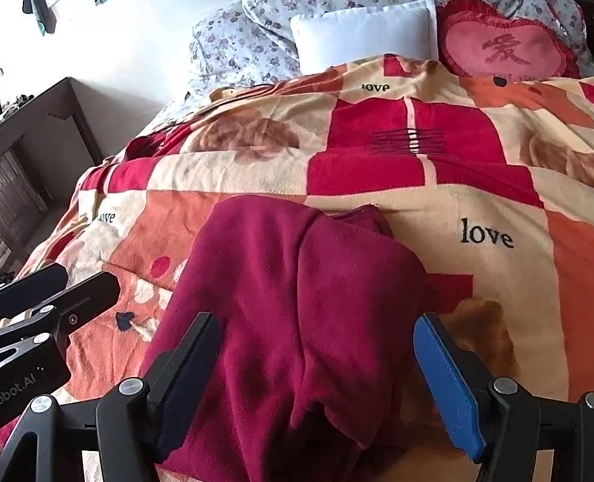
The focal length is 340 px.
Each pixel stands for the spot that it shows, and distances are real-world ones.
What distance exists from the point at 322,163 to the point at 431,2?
28.55 inches

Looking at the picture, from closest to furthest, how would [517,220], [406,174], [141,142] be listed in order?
[517,220], [406,174], [141,142]

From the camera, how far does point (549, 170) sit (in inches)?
11.96

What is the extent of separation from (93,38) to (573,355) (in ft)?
6.427

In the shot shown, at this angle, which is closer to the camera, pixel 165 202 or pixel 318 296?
pixel 318 296

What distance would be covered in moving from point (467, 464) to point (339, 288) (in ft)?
0.514

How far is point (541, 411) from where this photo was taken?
0.061m

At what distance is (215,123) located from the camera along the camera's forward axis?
0.540 meters

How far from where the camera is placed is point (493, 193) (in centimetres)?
29.9

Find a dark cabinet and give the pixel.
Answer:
[0,168]

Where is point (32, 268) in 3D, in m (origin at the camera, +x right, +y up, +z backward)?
(-0.458, -0.051, -0.447)

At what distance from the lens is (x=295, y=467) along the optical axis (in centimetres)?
16.3

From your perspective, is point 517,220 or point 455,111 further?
point 455,111

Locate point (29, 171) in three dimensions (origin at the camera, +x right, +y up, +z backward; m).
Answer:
(-1.978, 0.493, -1.852)

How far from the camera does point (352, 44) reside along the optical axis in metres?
0.736

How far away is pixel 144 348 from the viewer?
306mm

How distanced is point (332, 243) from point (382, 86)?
1.395 ft

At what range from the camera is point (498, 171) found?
31.5 cm
